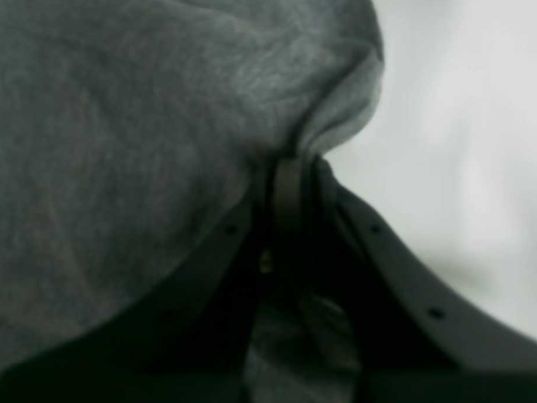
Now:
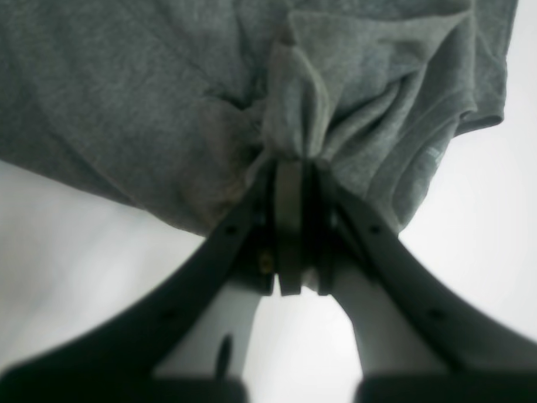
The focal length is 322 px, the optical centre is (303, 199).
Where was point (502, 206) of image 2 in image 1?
out of view
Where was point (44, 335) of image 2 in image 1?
out of view
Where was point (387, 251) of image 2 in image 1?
on the gripper
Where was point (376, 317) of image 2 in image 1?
on the gripper
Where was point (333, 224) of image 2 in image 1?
on the gripper
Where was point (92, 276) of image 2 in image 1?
out of view
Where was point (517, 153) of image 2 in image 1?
out of view
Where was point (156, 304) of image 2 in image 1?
on the gripper
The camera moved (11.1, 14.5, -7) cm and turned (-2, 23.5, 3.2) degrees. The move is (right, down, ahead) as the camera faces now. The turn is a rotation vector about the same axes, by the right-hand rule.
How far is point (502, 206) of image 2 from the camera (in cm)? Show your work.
Match in image 1: out of view, so can't triangulate
Estimated depth ≈ 27.9 cm
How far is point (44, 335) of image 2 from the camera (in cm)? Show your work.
Match in image 1: out of view, so can't triangulate
Estimated depth ≈ 18.0 cm
